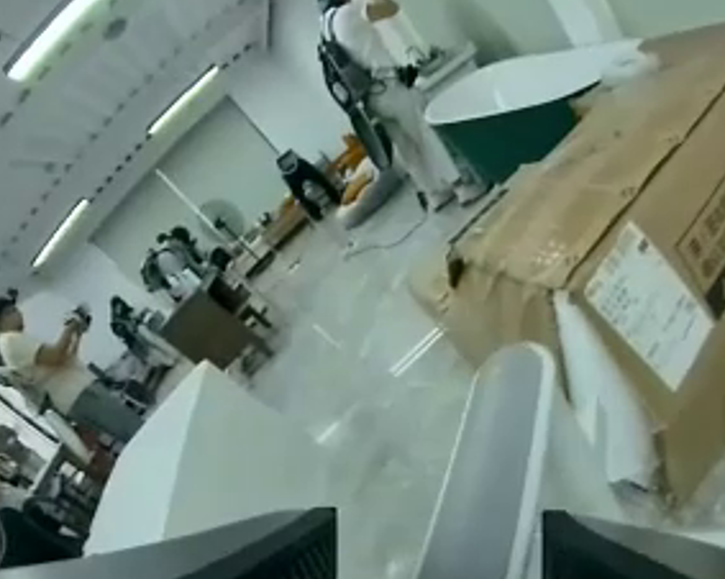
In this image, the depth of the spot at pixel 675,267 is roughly 33 centimeters.
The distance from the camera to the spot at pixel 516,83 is 170 centimeters.
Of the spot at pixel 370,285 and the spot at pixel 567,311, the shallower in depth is the spot at pixel 567,311.
